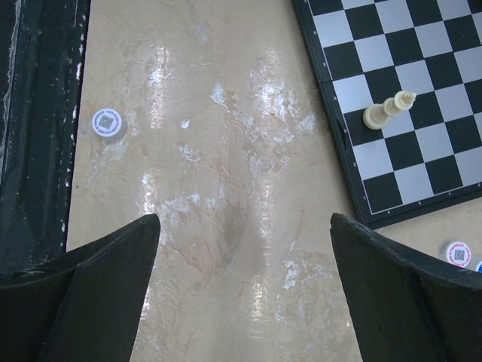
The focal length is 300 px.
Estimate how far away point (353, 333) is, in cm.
30.7
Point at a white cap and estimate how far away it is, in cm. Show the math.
Location: (109, 124)
Opposite edges: (98, 111), (118, 138)
Apparent size = √((118 − 98)² + (138 − 111)²) = 34 px
True size ≈ 3.2 cm
Depth = focal length × true size ÷ apparent size = 300 × 3.2 ÷ 34 = 28.2 cm
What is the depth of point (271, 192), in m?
0.311
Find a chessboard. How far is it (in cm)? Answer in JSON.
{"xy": [373, 49], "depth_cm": 31.0}
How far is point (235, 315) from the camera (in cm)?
29.9
